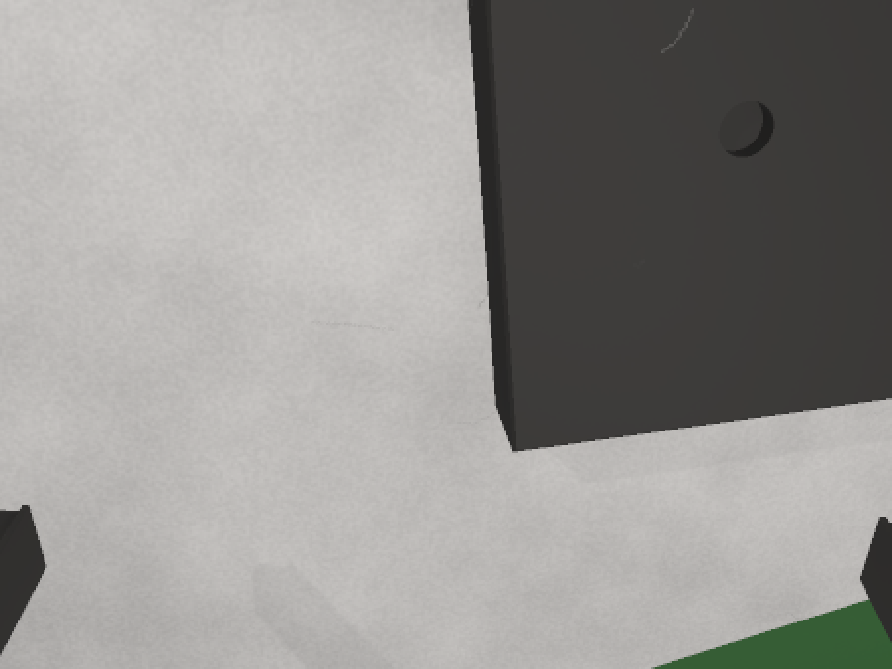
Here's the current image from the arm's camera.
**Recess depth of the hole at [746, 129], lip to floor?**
0.3 cm.

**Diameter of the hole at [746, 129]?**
0.7 cm.

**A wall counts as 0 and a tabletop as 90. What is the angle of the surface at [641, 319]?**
90 deg.

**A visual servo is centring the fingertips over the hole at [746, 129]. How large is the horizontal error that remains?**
5.9 cm.

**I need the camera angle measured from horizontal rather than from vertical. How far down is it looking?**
64 deg.

